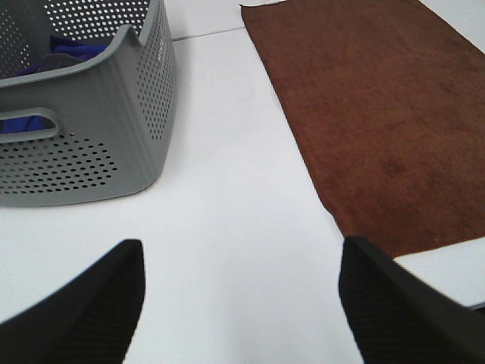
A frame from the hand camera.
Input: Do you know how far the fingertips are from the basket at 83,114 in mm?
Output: Around 287 mm to the basket at 83,114.
